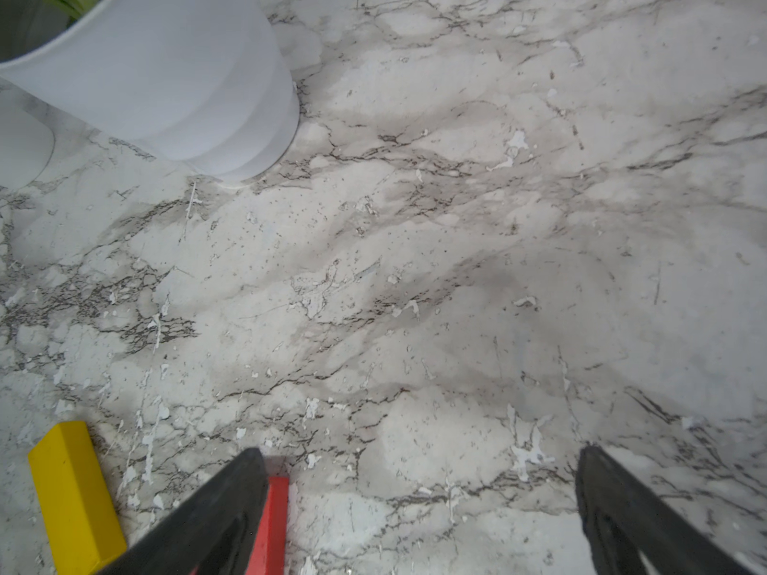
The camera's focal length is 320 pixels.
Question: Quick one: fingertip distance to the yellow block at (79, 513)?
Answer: 23.1 centimetres.

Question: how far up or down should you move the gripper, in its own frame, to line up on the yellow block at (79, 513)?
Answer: 10.9 centimetres down.

